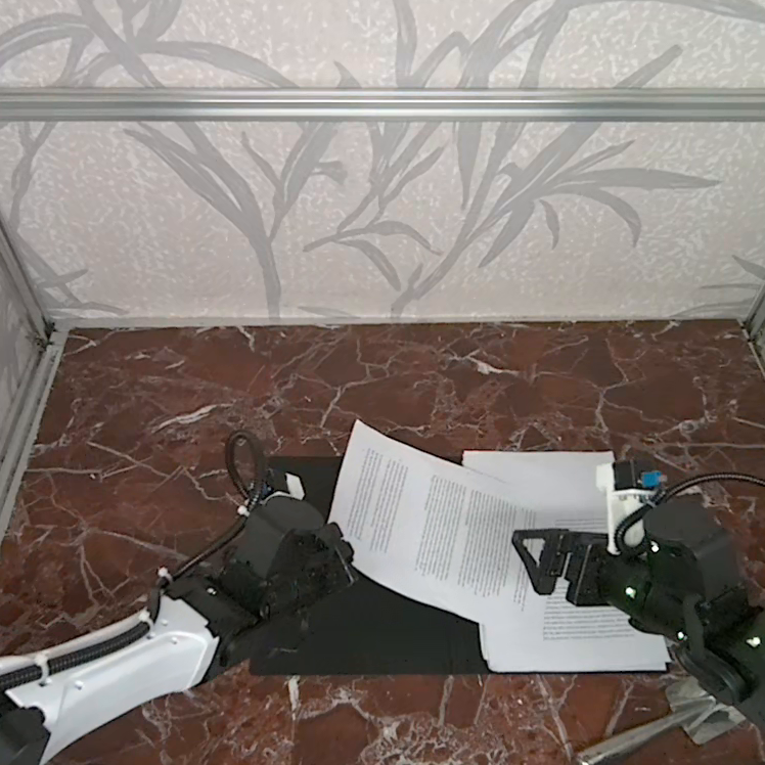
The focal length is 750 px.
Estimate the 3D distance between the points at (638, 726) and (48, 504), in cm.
79.0
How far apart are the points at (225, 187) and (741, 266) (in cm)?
81.7
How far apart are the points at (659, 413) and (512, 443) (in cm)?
23.0
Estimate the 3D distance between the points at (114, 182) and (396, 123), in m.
0.408
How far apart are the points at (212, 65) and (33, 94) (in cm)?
23.4
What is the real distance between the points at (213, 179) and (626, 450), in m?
0.707
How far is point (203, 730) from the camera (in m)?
0.840
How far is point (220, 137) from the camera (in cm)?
102.5
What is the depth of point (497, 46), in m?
0.932
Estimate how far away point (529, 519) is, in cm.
99.9
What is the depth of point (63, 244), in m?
1.156
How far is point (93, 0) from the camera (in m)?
0.879
